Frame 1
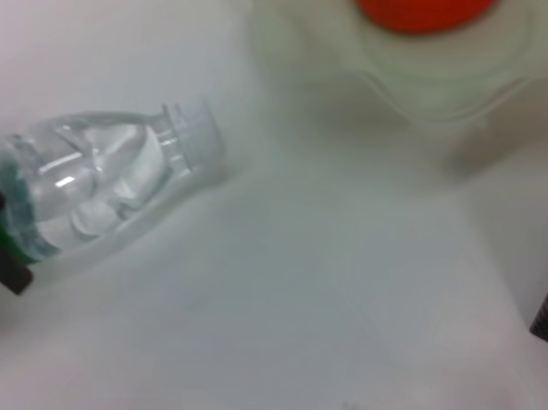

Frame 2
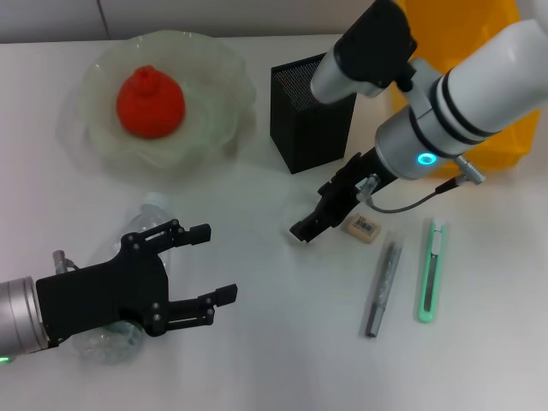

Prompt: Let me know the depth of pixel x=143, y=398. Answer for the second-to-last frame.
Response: It's 0.234 meters away.

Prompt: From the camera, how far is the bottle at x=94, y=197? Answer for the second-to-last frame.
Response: I'd estimate 0.244 meters.

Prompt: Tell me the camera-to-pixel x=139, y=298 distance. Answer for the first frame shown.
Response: I'd say 0.256 meters.

